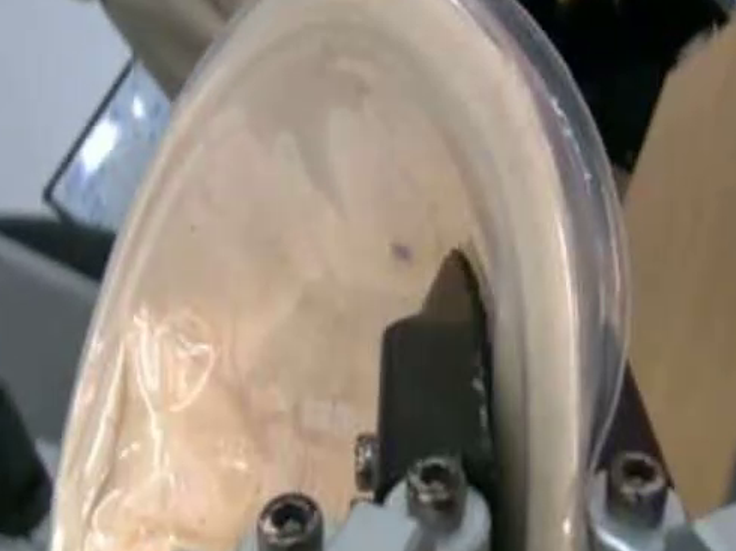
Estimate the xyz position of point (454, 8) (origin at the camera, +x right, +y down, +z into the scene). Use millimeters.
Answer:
(17, -38, 139)

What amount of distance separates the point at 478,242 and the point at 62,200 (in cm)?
276.8

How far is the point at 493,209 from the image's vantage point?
0.128 metres

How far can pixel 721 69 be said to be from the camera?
73.4 cm

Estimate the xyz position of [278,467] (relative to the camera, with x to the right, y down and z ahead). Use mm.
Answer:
(-22, 36, 181)

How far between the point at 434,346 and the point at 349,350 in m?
0.057

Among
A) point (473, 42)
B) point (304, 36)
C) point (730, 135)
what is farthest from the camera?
point (730, 135)

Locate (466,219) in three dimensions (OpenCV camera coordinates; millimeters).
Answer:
(19, -8, 140)

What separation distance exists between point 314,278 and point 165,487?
0.058 metres

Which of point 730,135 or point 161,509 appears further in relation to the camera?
point 730,135

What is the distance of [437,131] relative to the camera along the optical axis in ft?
0.472

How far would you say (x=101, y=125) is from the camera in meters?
2.733

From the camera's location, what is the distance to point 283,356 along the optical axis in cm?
18.5

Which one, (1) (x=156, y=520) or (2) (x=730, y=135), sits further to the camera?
(2) (x=730, y=135)

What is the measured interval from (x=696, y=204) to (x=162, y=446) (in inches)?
22.67

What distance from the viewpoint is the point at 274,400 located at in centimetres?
18.5

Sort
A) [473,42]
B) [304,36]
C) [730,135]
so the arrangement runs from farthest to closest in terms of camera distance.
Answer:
1. [730,135]
2. [304,36]
3. [473,42]

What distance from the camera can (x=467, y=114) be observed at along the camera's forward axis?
13.3cm

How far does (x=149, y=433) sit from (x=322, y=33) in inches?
3.62

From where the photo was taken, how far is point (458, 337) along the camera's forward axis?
0.121 m

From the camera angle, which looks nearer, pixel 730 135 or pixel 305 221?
pixel 305 221

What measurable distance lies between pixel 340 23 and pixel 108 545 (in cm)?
11.6

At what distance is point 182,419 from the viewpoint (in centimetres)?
19.5
